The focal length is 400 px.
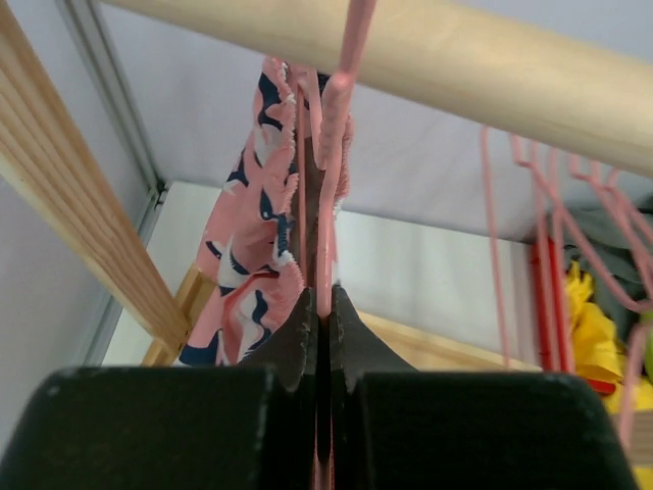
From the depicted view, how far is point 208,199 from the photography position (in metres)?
0.736

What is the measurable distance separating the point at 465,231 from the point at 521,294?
0.513 feet

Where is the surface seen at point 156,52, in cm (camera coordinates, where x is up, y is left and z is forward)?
(25.5, 22.5, 52.3)

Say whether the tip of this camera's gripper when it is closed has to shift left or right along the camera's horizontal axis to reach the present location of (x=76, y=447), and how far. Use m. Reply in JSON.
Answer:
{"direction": "left", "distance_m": 0.017}

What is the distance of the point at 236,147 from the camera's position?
0.662 meters

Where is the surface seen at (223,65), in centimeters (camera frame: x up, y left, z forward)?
(23.9, 13.7, 52.6)

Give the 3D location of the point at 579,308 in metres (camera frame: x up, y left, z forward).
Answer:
(-0.106, -0.424, 0.660)

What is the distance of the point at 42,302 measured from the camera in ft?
1.597

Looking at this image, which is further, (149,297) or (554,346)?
(554,346)

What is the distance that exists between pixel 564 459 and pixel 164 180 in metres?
0.809

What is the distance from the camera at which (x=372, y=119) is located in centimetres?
57.6

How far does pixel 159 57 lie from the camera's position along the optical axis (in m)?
0.528

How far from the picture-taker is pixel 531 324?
2.329ft

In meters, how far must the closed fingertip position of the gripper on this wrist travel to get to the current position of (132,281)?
0.288

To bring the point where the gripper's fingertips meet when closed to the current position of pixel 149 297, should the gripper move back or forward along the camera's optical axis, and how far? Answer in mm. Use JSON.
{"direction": "forward", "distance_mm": 271}

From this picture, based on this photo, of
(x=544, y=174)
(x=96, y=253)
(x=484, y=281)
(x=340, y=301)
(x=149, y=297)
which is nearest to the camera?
(x=340, y=301)

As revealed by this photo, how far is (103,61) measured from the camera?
1.728 feet

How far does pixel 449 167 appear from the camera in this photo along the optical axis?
64.2cm

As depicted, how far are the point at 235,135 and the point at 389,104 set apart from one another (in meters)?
0.250

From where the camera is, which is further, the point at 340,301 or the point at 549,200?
the point at 549,200

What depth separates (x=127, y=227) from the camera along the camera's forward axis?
13.14 inches

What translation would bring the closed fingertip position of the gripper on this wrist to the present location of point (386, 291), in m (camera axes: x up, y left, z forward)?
(-0.062, -0.105, 0.547)

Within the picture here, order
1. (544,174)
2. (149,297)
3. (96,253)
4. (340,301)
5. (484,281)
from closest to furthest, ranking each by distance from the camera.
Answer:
(340,301), (96,253), (149,297), (544,174), (484,281)

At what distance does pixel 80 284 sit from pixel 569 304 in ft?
2.527

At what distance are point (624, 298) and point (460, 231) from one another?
29.3 cm

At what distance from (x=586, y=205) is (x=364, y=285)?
1.321ft
